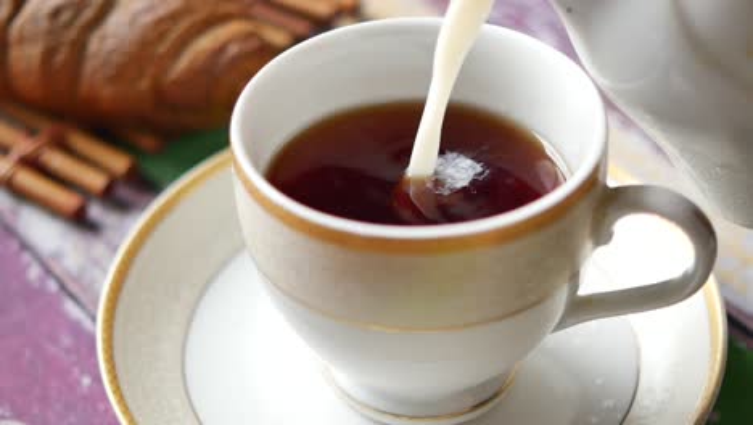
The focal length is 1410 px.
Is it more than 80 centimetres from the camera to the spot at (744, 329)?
no
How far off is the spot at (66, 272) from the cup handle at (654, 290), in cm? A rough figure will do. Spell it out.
seventeen centimetres
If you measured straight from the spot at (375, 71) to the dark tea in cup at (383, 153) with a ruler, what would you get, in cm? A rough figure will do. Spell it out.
two centimetres
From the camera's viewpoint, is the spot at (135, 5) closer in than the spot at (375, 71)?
no
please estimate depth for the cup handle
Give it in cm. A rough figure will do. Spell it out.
thirty-one centimetres
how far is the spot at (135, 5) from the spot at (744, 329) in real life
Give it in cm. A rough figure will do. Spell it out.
twenty-one centimetres
